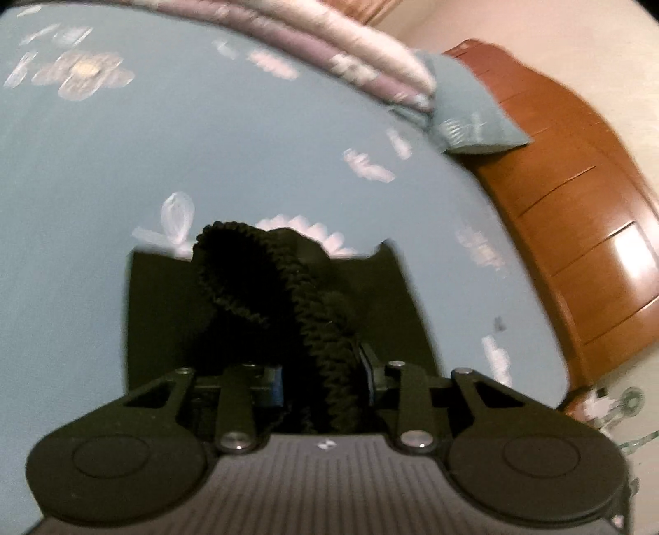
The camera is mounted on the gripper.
<question>How far away does point (x=65, y=307) sit from the point where this was shot?</question>
<answer>Approx. 16.9 cm.</answer>
<question>Is point (x=463, y=84) further back in the scene than the blue bedsheet located at (x=124, y=165)?</question>
<answer>Yes.</answer>
<question>Please determine whether point (x=416, y=63) is closer to the camera than point (x=173, y=315).</question>
<answer>No.</answer>
<question>Report the depth value at point (x=458, y=52).</question>
<answer>Approx. 127.4 cm.</answer>
<question>Is it more than 180 cm from the camera to point (x=526, y=115)?</question>
<answer>No.</answer>
<question>Give me the depth of point (x=86, y=224).</question>
<answer>Approx. 20.7 cm.</answer>
<question>Report the point-to-point distance between the blue bedsheet located at (x=124, y=165) and point (x=416, y=63).</question>
<answer>Approx. 109.7 cm.</answer>
